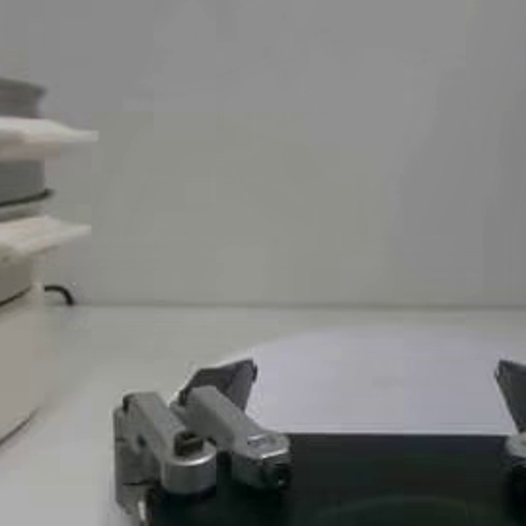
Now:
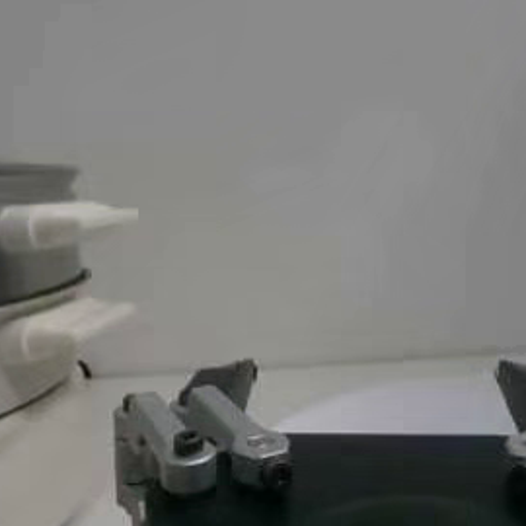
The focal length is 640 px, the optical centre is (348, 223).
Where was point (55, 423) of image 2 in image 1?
[6, 335]
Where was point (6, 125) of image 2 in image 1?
[0, 51]
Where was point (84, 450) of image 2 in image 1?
[40, 365]
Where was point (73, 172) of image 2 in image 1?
[39, 91]
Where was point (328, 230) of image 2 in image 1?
[312, 176]
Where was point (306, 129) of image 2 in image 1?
[296, 72]
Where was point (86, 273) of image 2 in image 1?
[49, 193]
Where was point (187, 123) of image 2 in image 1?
[178, 59]
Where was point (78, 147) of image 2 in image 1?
[70, 77]
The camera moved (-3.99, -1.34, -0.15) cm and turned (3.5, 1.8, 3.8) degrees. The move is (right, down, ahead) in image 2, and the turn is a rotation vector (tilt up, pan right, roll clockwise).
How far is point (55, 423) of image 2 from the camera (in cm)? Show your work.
Same point in image 1: (6, 335)
Lens distortion: small
With the camera's turn undone = (6, 335) rotated by (-3.5, -1.8, -3.8) degrees = (-15, 402)
Disparity in x = -15 − 55 = -70 px
Pixels from centre = -15 − 348 = -363 px
Depth = (focal length × move right − pixels from centre × move ahead) ÷ disparity = (640 × (-3.99) − (-363) × (-0.15)) ÷ (-70) = (-2553.6 − 54.45) ÷ (-70) = -2608.05 ÷ (-70) = 37.3 cm
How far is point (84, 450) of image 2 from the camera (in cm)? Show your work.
Same point in image 1: (40, 365)
Lens distortion: small
With the camera's turn undone = (40, 365) rotated by (-3.5, -1.8, -3.8) degrees = (21, 431)
Disparity in x = 21 − 84 = -63 px
Pixels from centre = 21 − 348 = -327 px
Depth = (focal length × move right − pixels from centre × move ahead) ÷ disparity = (640 × (-3.99) − (-327) × (-0.15)) ÷ (-63) = (-2553.6 − 49.05) ÷ (-63) = -2602.65 ÷ (-63) = 41.3 cm
